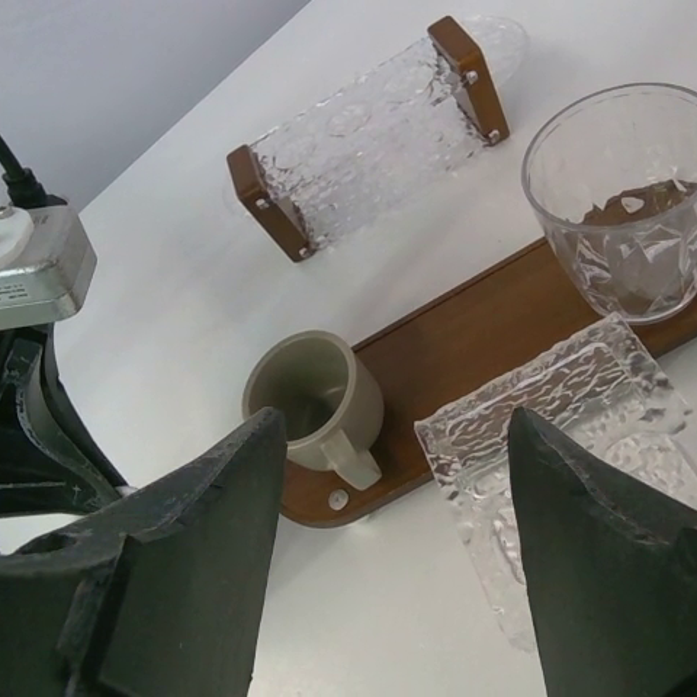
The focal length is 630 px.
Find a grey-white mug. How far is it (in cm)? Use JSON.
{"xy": [311, 381], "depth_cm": 35.2}
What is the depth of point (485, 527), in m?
0.32
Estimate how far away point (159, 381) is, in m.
0.48
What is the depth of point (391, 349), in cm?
37.6
